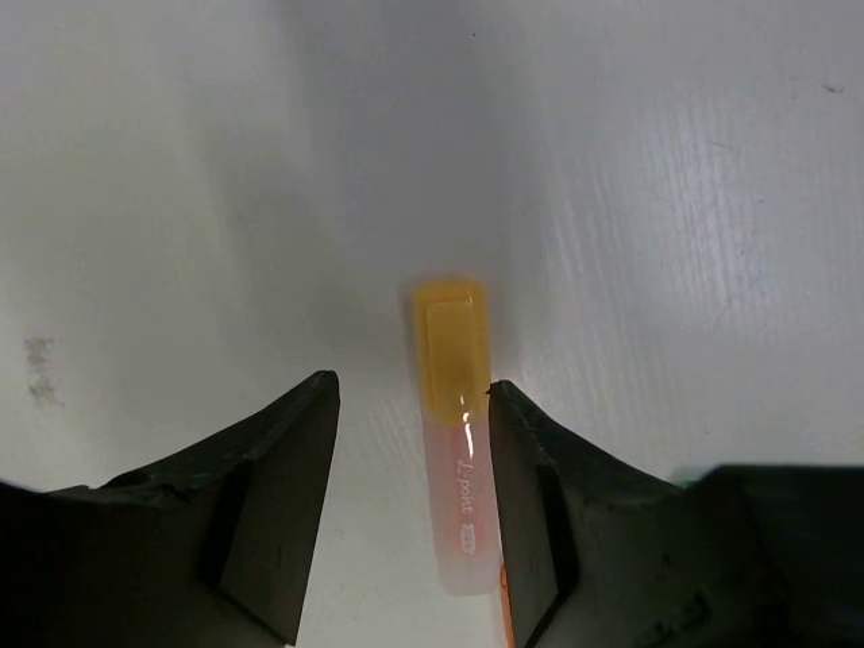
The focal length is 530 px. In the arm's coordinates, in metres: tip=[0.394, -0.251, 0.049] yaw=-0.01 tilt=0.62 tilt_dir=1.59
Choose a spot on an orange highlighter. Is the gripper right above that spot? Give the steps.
Orange highlighter: pixel (451, 320)
Spot straight below the gripper: (415, 359)
Error right in the image: about 0.011 m
Error up in the image: about 0.014 m
Image right, in the arm's axes = (cos(yaw), sin(yaw)) = (cos(-0.01), sin(-0.01)) = (1.000, -0.010)
Image up, in the arm's axes = (-sin(yaw), cos(yaw)) = (0.010, 1.000)
Move = error right * image right + error up * image up = 0.011 * (1.000, -0.010) + 0.014 * (0.010, 1.000) = (0.011, 0.014) m
New position = tip + move = (0.394, -0.251) + (0.011, 0.014) = (0.405, -0.237) m
Length of the move = sqrt(0.011^2 + 0.014^2) = 0.018 m
Lined up (within 0.02 m)? 0.018 < 0.02, so yes
